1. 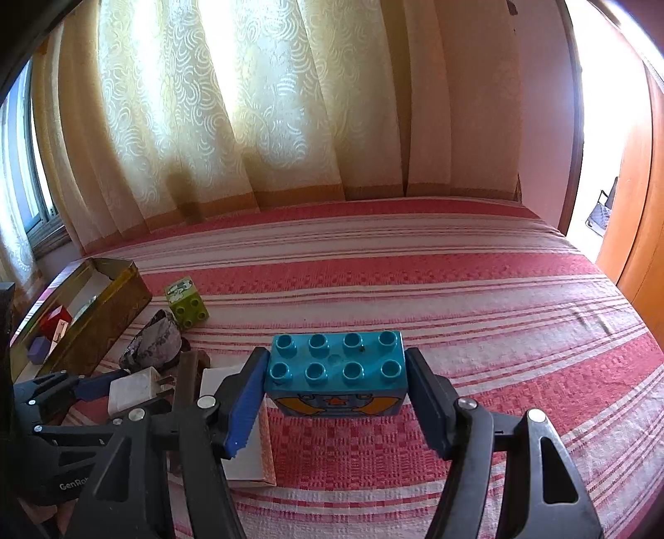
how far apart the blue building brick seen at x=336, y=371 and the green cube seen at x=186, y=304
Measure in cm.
16.9
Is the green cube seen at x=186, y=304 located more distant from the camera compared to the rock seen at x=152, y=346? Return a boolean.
true
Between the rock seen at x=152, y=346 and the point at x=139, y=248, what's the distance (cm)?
35.8
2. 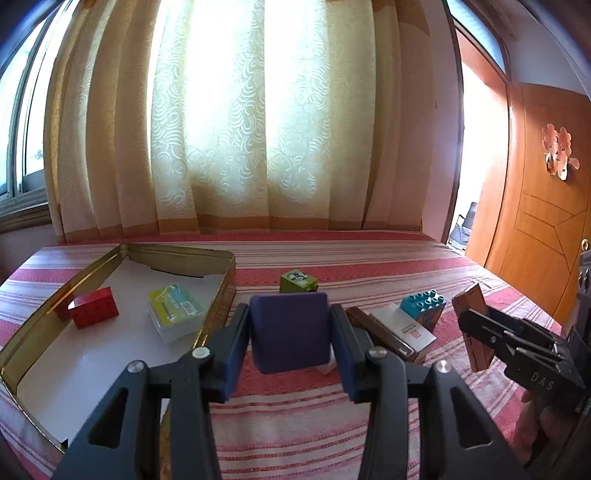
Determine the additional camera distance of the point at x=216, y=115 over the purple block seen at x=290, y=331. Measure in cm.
28.2
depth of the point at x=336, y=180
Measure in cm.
52.9
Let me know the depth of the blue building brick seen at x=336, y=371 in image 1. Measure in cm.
10.2
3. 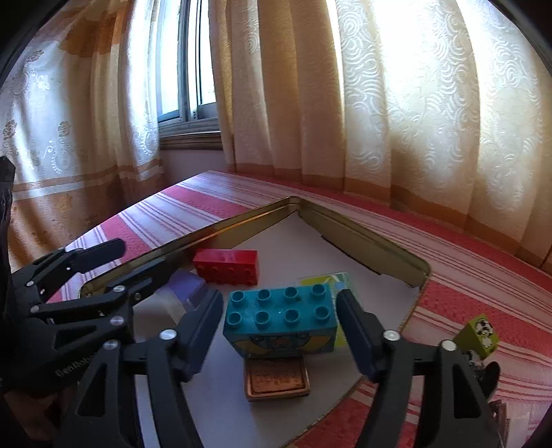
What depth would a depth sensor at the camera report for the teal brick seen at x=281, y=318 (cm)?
10.8
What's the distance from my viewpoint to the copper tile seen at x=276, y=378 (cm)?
11.6
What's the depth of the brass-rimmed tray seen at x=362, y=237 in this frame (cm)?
21.6
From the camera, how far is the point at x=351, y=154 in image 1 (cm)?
37.4
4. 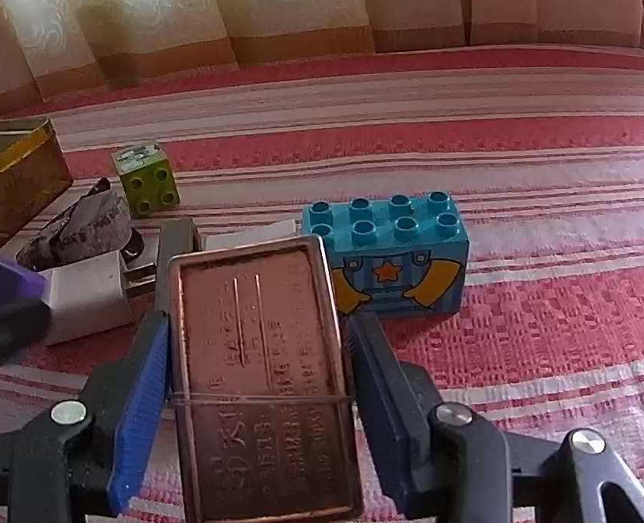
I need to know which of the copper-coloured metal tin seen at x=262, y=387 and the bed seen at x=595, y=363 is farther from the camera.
bed
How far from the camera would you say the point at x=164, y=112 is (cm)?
40.4
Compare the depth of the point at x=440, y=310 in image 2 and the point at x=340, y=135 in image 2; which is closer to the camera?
point at x=440, y=310 in image 2
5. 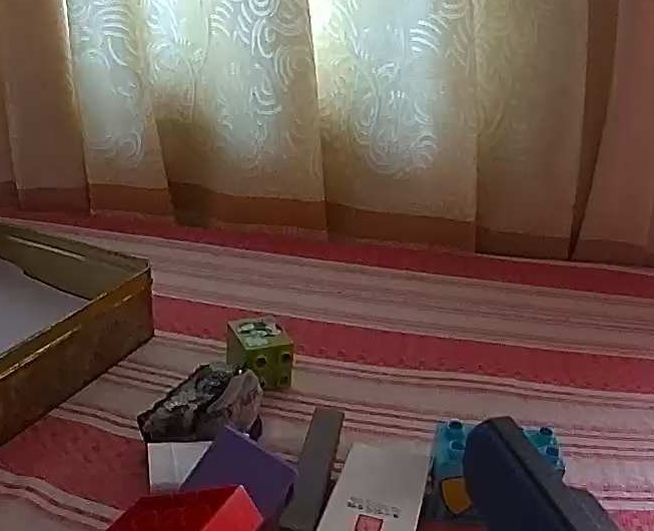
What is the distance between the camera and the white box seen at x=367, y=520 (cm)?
24.5
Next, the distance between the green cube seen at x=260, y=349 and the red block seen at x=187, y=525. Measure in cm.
16.3
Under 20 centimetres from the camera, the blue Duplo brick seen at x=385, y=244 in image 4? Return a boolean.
true
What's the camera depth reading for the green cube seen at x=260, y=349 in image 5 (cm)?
36.2
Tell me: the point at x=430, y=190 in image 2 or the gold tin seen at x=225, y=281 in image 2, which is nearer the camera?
gold tin seen at x=225, y=281 in image 2
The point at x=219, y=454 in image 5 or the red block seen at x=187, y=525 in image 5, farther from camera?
point at x=219, y=454 in image 5
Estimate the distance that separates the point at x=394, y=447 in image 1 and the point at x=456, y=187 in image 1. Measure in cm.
43.3
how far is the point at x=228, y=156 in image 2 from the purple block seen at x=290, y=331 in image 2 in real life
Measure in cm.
41.3
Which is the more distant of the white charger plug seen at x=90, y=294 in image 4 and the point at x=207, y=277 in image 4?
white charger plug seen at x=90, y=294 in image 4
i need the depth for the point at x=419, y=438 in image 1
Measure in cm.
12.4
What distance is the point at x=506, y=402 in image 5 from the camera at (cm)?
38.0
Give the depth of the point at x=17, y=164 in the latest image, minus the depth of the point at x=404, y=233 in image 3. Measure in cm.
31.7
